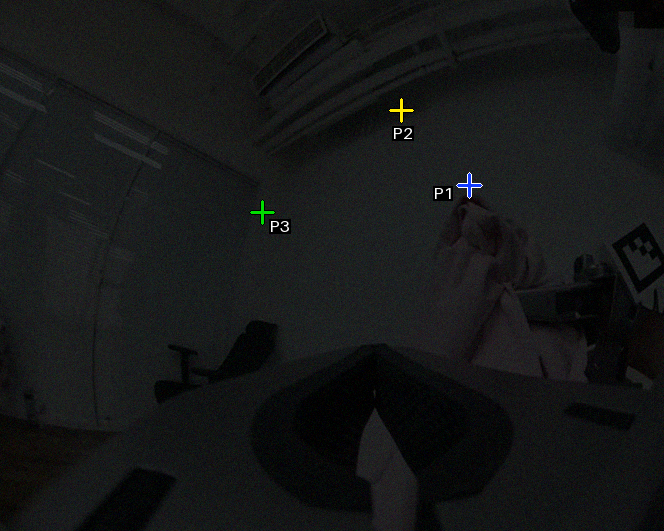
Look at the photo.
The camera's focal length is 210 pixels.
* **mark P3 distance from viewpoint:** 2.14 m
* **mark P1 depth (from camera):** 0.95 m
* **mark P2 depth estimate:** 1.39 m
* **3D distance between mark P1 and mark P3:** 1.88 m
